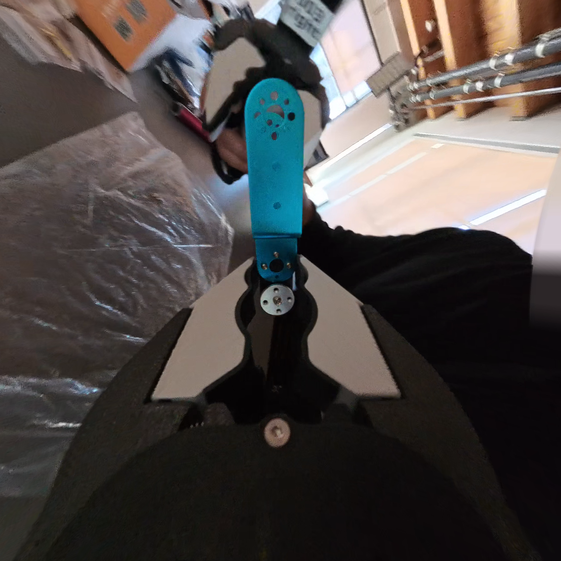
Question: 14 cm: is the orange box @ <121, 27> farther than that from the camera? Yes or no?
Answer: Yes

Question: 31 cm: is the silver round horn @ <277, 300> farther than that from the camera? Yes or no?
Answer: No

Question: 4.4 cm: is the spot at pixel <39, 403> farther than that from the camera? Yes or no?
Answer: Yes

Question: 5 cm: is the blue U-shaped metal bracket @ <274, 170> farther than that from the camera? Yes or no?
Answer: Yes

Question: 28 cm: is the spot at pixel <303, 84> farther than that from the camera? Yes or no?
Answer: No

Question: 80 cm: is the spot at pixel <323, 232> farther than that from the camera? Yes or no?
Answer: No

